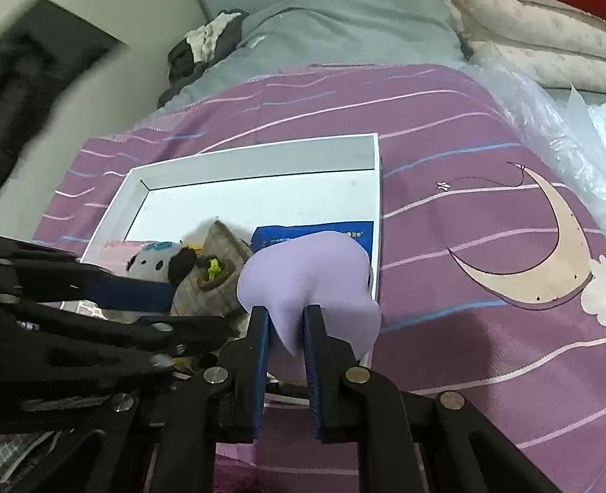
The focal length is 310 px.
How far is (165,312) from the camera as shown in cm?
17.2

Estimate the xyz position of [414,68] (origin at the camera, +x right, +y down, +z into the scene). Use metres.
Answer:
(0.137, -0.209, 0.311)

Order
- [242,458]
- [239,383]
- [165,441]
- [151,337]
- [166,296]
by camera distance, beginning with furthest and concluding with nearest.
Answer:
1. [166,296]
2. [242,458]
3. [151,337]
4. [239,383]
5. [165,441]

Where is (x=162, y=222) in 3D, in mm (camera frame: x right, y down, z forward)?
(-142, -23, 292)

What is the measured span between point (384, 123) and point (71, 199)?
40.7cm

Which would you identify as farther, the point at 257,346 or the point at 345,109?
the point at 345,109

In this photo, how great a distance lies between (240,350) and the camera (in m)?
0.090

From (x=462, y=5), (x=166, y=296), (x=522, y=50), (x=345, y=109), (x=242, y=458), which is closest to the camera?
(x=242, y=458)

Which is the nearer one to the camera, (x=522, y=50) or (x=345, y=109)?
(x=345, y=109)

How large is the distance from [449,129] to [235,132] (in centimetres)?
21.1

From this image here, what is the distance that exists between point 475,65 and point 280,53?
13.52 inches

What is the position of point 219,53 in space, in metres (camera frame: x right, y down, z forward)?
(-0.209, -0.495, 0.668)

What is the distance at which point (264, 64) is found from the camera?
1.581 feet

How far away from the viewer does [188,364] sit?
145 millimetres

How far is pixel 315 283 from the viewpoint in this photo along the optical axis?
11.7cm

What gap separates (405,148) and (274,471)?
0.813ft

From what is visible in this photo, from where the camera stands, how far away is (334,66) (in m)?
0.363

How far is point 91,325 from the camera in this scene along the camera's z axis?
0.297 feet

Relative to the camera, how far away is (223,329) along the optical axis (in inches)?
6.03

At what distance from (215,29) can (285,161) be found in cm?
75.4

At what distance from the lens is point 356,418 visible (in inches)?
2.70

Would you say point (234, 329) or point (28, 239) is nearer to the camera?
point (234, 329)

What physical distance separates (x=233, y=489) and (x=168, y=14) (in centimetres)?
106.1
